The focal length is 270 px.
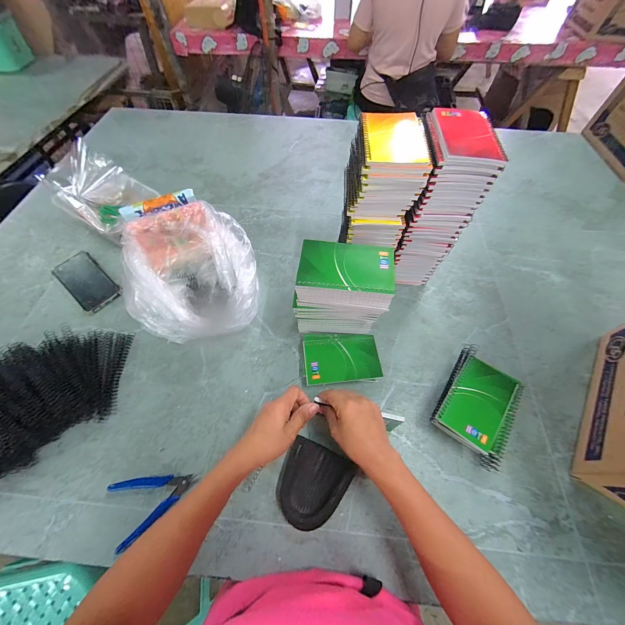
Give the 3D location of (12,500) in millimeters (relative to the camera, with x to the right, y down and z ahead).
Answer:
(-456, 285, 417)

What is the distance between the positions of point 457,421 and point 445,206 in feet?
1.091

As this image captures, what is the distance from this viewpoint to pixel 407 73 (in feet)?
4.213

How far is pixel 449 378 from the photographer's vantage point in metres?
0.491

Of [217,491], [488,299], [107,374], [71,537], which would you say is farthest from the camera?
[488,299]

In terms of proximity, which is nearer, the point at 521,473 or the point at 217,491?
the point at 217,491

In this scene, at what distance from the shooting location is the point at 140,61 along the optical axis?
70.86 inches

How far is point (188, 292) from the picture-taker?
57.7 centimetres

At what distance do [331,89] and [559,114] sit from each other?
5.198 feet

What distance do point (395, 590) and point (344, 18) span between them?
2523 millimetres

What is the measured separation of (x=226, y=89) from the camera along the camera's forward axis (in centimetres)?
145.2

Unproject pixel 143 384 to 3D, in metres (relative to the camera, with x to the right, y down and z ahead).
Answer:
(-0.305, 0.131, 0.498)

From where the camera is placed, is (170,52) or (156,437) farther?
(170,52)

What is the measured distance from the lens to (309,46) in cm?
156.2

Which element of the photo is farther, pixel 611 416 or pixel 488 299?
pixel 488 299

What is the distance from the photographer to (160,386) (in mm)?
497

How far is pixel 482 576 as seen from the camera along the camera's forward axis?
27.2 cm

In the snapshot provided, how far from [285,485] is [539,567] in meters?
0.362

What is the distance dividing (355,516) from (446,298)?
0.440 meters

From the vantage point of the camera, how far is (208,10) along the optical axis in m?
1.526

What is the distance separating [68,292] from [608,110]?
5.328 feet

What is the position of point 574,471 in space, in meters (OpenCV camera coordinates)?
(0.404, 0.244, 0.423)

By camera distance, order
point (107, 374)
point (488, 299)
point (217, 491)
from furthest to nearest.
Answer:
1. point (488, 299)
2. point (107, 374)
3. point (217, 491)
